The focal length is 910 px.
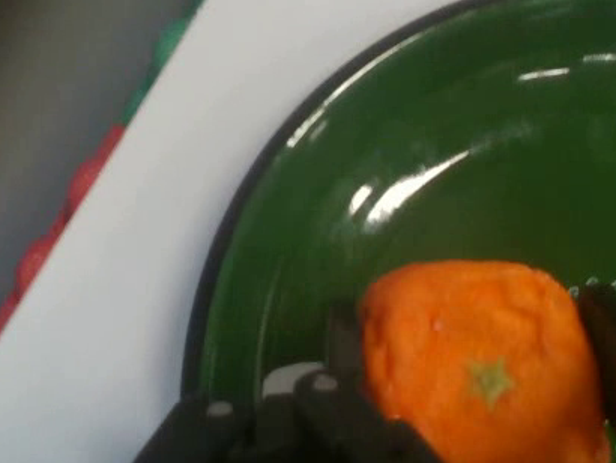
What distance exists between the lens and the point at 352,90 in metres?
0.256

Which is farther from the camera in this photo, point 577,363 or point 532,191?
point 532,191

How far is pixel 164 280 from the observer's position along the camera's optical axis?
10.41 inches

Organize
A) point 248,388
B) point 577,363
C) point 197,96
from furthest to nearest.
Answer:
point 197,96
point 248,388
point 577,363

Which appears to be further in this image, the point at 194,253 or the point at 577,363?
the point at 194,253

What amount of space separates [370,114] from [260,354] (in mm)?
75

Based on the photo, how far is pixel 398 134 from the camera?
0.864ft

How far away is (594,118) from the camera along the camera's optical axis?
26.3cm

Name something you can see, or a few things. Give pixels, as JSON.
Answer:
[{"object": "orange fruit", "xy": [480, 369]}]

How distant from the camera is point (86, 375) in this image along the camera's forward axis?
0.258 meters

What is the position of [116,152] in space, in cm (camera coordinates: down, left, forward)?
(-2.4, 5.9, 27.9)

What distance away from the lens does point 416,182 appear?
262mm

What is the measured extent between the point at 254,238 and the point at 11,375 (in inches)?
3.17

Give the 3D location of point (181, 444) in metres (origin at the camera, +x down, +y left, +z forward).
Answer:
(0.029, 0.017, 0.125)

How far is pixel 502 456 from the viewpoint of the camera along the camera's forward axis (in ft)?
0.519

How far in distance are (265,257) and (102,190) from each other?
0.061m

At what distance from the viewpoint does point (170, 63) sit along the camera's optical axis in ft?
0.942

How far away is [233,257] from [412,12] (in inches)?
4.02
